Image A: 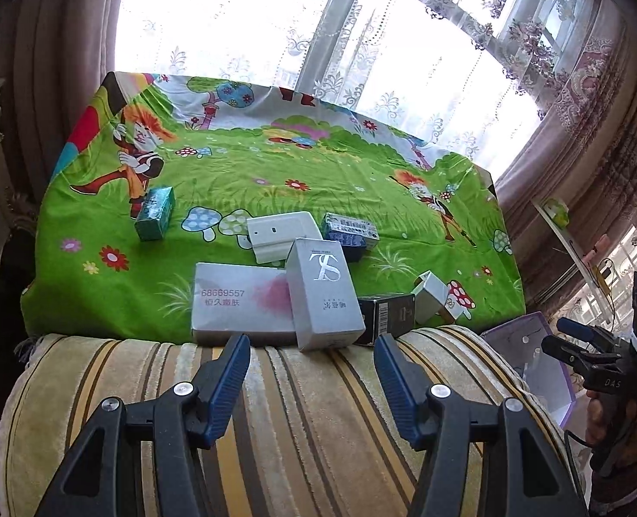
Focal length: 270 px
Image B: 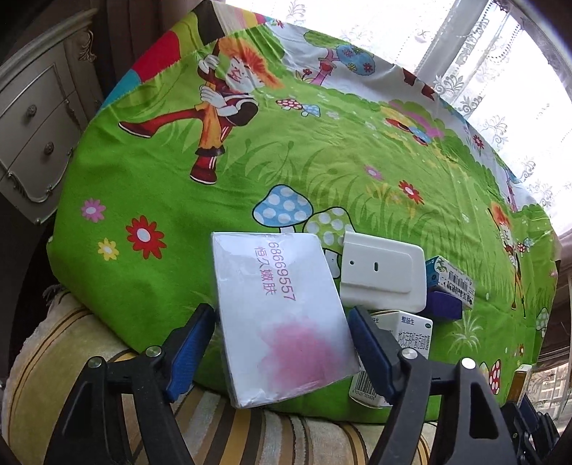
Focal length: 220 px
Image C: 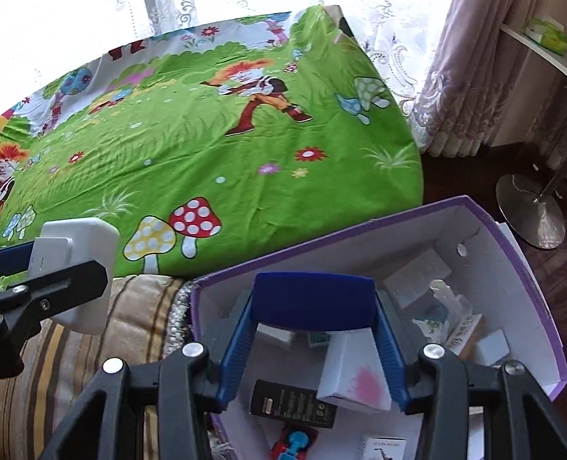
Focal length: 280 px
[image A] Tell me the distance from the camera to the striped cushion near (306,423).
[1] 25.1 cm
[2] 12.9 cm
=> [2] 12.9 cm
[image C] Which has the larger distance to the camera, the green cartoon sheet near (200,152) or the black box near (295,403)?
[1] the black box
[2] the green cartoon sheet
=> [2] the green cartoon sheet
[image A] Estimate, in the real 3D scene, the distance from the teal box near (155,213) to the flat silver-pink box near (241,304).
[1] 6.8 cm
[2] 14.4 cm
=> [2] 14.4 cm
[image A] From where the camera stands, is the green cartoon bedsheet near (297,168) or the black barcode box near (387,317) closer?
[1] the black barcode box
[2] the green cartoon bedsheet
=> [1] the black barcode box
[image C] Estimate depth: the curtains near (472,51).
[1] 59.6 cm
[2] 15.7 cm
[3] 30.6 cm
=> [1] 59.6 cm
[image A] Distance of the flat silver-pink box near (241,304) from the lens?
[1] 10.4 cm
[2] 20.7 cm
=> [2] 20.7 cm
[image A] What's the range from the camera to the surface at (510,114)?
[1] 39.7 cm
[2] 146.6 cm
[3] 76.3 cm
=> [3] 76.3 cm
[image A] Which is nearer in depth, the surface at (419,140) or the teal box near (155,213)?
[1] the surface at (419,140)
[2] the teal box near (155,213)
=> [2] the teal box near (155,213)
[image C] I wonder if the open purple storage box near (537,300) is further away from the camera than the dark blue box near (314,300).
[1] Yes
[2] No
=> [1] Yes
